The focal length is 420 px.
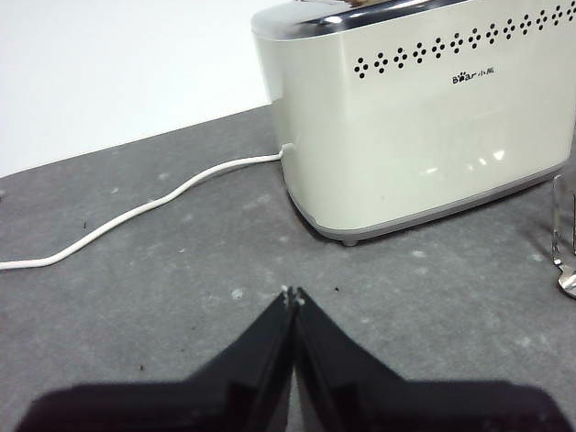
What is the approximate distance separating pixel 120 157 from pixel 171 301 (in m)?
0.402

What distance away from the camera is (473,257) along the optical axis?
12.28 inches

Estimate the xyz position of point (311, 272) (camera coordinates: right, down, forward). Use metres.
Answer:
(0.019, 0.046, 0.334)

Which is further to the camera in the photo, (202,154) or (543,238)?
(202,154)

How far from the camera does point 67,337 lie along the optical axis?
1.077ft

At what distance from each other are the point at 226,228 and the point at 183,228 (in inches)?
1.95

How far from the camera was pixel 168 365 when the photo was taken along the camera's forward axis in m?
0.284

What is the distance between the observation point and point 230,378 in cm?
8.0

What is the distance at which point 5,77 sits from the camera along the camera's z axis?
64.2cm

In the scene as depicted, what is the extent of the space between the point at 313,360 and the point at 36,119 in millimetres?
746

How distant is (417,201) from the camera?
329 mm

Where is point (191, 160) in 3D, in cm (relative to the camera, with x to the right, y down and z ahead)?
(-13.9, -8.1, 60.1)

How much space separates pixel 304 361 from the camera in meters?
0.100

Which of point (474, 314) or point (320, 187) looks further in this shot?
point (320, 187)

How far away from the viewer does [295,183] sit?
372 millimetres

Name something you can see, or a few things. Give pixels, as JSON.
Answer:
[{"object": "white cord", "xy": [131, 213]}]

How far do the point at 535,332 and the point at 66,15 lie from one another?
2.327 ft

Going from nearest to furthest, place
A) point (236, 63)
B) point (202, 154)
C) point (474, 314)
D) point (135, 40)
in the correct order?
1. point (474, 314)
2. point (202, 154)
3. point (135, 40)
4. point (236, 63)
